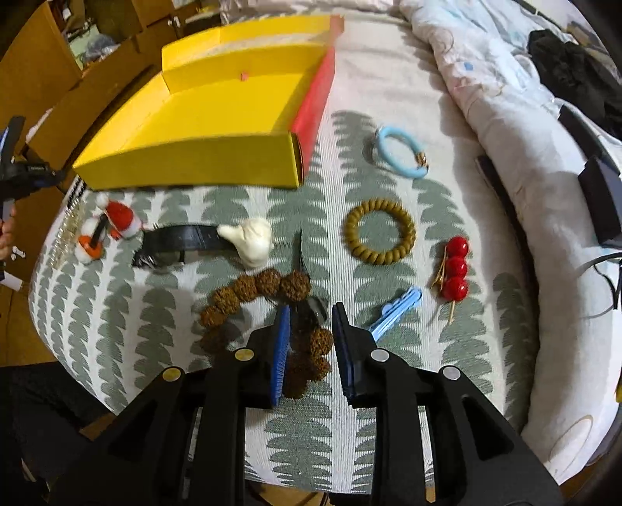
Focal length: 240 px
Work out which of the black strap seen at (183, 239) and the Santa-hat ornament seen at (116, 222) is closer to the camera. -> The black strap.
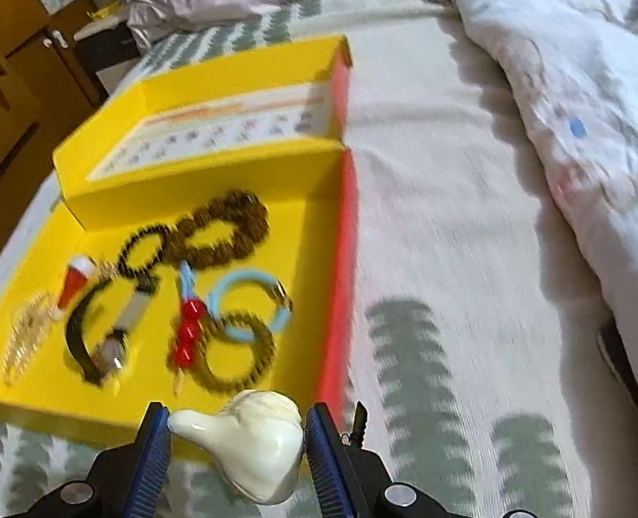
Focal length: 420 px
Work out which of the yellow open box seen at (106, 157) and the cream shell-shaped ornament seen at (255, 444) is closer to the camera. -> The cream shell-shaped ornament.
